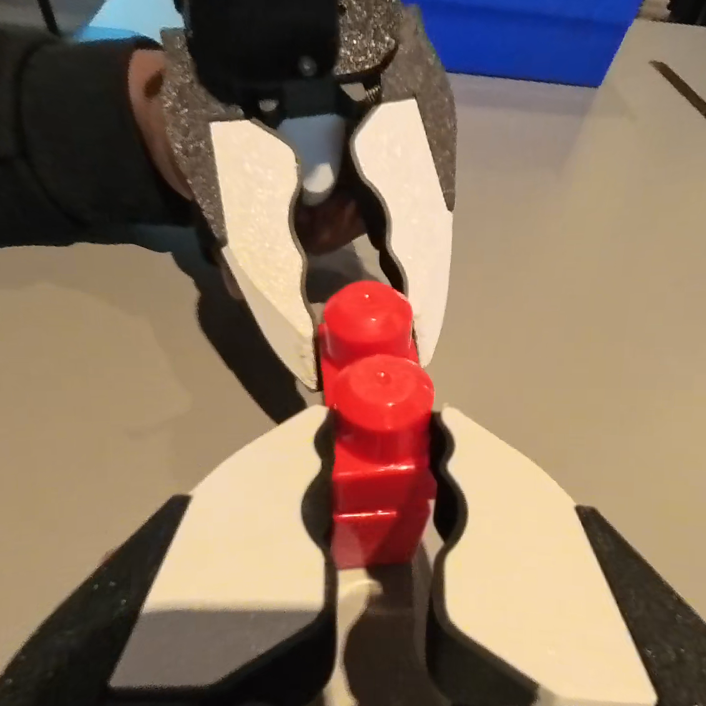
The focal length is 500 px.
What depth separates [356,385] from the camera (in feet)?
0.43

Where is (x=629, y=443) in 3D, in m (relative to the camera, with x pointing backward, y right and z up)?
(-0.226, 0.131, -0.045)

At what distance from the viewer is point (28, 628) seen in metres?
0.16

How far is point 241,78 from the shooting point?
0.618 feet

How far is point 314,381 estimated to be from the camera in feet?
0.58

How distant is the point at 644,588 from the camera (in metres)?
0.07

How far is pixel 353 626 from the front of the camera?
160 mm

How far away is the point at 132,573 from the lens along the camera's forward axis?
73 mm

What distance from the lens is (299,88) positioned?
194 millimetres

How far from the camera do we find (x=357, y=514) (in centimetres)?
14.5

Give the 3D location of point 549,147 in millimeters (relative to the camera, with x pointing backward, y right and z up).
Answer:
(-447, 165, 162)

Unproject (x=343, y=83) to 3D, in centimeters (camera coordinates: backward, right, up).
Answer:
(-19.4, -0.2, 8.8)
